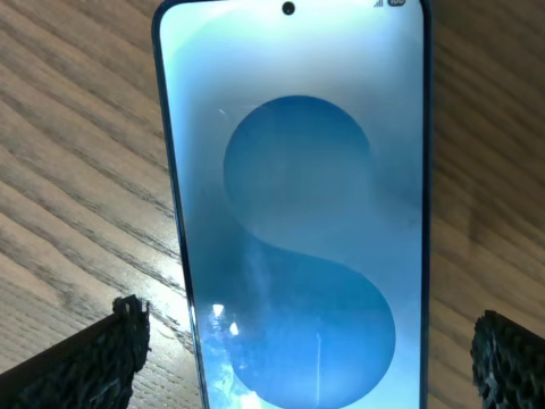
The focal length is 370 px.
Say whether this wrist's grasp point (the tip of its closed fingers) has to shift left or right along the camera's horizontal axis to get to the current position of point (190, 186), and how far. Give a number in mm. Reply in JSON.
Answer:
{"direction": "left", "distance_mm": 33}

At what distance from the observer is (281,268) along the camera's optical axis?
0.378 feet

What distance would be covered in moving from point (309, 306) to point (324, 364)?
2.1 cm

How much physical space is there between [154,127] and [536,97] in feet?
0.392

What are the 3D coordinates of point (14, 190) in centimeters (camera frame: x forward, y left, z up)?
(12.9, 8.5, 0.5)

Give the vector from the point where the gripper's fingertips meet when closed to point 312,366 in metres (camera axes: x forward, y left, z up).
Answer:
(0.026, -0.005, -0.020)

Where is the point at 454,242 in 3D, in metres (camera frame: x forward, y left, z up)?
(0.117, -0.061, -0.013)

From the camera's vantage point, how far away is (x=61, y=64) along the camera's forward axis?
0.119 metres

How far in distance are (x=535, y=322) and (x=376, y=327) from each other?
0.191 feet

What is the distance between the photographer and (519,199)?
0.368ft

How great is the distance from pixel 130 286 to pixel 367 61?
0.107m

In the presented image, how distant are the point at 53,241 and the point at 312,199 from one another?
9.0 cm

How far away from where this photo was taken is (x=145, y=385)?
0.140m

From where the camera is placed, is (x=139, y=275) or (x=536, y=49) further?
(x=139, y=275)

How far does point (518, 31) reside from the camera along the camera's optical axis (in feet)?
0.336

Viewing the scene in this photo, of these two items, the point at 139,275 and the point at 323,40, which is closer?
the point at 323,40

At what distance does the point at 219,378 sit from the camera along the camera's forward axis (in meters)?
0.126

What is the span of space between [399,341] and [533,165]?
7.1 cm

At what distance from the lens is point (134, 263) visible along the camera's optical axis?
130 mm

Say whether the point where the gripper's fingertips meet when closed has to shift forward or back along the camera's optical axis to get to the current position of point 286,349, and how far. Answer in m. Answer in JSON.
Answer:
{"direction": "forward", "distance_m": 0.026}

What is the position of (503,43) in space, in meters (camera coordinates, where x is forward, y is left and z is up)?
(0.104, -0.069, 0.048)

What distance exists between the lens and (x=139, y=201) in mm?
126

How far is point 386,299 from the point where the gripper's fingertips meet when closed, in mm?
35

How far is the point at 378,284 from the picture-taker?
114mm
